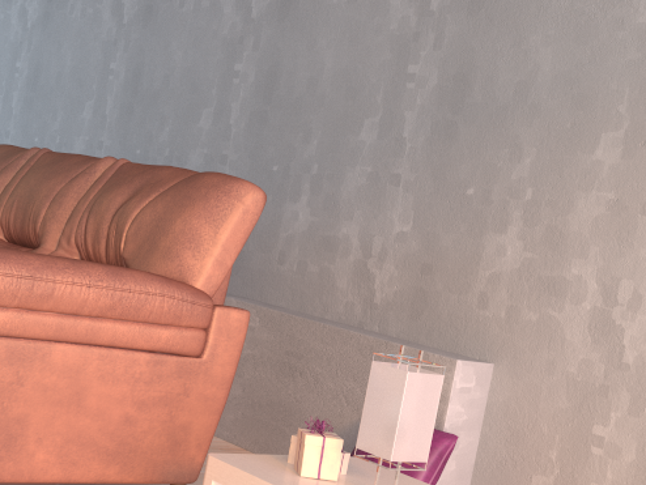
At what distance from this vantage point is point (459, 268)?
3.86 meters

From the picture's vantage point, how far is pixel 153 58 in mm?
5465

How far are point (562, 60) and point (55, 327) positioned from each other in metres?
1.79

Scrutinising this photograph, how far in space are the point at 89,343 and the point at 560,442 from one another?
143 cm

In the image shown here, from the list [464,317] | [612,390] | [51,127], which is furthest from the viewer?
[51,127]

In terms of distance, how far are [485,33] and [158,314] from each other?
61.3 inches

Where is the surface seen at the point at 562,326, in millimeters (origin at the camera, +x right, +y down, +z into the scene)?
(723, 254, 3517)

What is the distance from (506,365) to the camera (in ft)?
12.0

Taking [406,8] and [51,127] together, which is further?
[51,127]

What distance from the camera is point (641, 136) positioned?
3.41m

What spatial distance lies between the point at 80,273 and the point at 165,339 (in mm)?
336

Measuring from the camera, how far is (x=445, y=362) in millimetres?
3613

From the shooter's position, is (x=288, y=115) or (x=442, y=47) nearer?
(x=442, y=47)

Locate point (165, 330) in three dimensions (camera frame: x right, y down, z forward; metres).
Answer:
(-0.43, 0.24, 3.15)

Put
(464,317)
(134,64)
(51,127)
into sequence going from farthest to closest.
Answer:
(51,127) > (134,64) > (464,317)

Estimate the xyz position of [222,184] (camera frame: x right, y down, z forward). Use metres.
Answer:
(-0.29, -0.17, 3.35)

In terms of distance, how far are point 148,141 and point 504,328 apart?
2.33 m

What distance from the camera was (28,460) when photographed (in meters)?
2.98

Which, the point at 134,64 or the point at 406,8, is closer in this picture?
the point at 406,8

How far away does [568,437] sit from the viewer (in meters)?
3.44

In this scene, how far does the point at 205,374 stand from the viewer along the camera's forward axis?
3274 millimetres

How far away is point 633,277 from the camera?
3359 mm

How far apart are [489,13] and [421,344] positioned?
3.70 feet
